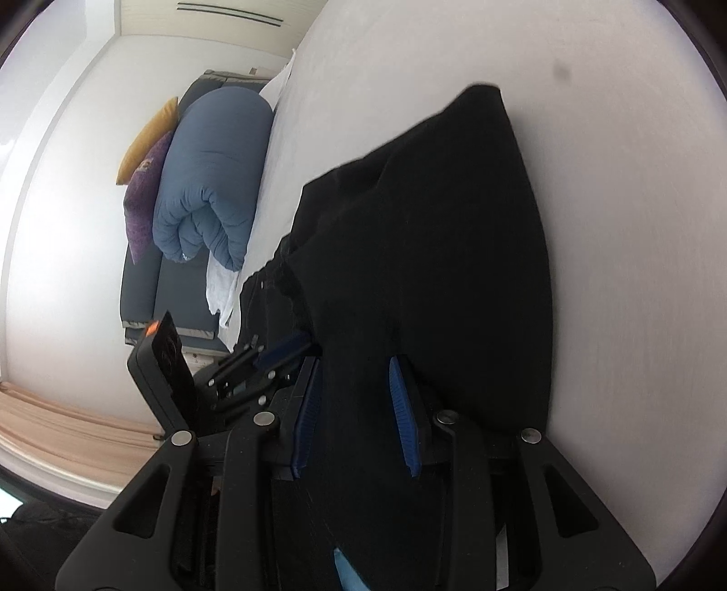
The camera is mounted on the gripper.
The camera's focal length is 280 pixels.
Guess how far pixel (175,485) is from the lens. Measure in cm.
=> Looks like 4.8cm.
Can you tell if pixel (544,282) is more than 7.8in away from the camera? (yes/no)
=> no
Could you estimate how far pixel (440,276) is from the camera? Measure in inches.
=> Roughly 4.6in.
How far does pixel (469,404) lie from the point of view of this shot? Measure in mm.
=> Maybe 102mm.
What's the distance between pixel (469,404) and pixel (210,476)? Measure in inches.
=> ~3.9in
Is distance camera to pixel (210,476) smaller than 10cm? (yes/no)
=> yes
